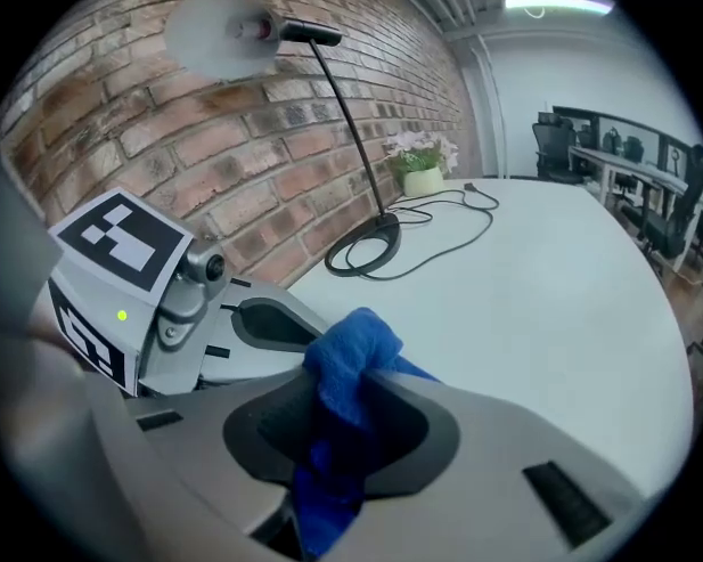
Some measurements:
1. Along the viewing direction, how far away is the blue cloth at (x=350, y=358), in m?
0.099 meters
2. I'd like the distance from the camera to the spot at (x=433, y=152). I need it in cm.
39.7 centimeters
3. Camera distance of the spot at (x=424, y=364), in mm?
141 millimeters
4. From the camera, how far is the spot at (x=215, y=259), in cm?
8.7 centimeters
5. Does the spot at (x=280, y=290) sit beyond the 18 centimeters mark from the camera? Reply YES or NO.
NO
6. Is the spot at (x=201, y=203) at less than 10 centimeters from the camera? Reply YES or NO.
NO
